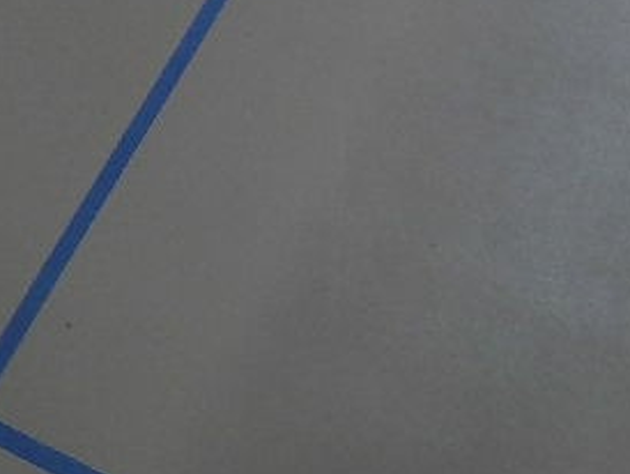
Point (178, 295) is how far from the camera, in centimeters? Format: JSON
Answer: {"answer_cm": 49.1}
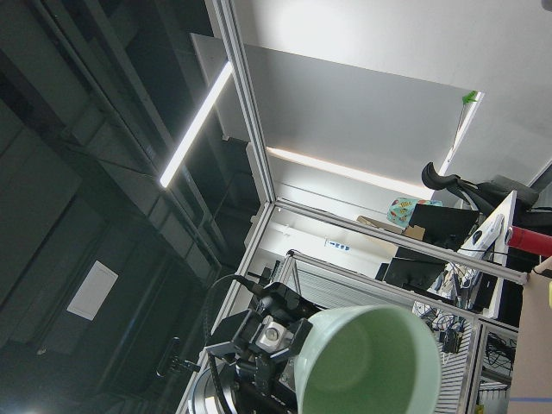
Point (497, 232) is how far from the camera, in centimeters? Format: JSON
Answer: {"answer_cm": 212.4}
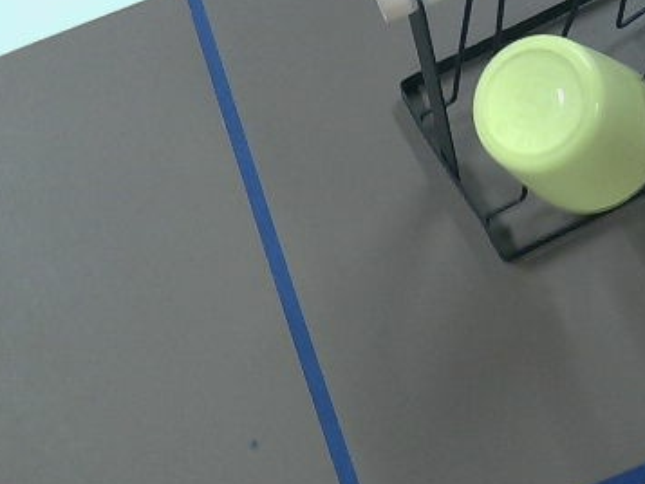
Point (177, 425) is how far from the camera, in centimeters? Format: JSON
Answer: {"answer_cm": 49.5}
